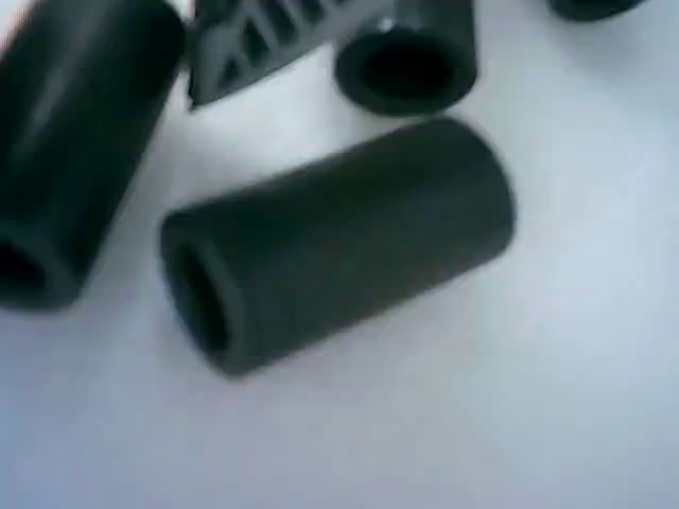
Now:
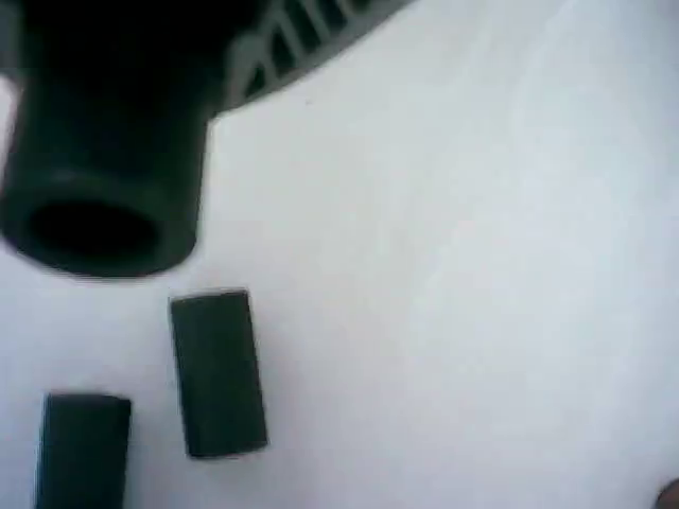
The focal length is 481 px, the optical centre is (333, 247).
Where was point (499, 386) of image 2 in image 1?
out of view
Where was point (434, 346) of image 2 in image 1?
out of view
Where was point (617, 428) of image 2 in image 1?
out of view
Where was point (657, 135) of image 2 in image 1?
out of view
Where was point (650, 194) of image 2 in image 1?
out of view
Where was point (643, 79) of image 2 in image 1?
out of view
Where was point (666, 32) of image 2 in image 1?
out of view
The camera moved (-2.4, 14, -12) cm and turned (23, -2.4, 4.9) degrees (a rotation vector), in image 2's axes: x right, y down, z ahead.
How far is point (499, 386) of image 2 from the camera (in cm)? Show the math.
Same point in image 1: out of view, so can't triangulate
Estimated depth: about 26.0 cm
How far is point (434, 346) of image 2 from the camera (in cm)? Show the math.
Same point in image 1: out of view, so can't triangulate
Estimated depth: about 26.1 cm
